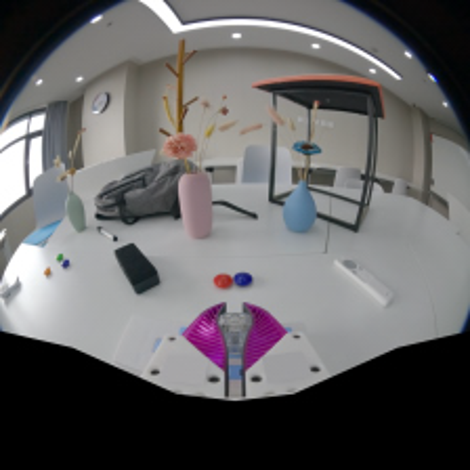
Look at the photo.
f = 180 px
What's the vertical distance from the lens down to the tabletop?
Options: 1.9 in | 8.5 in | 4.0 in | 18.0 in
8.5 in
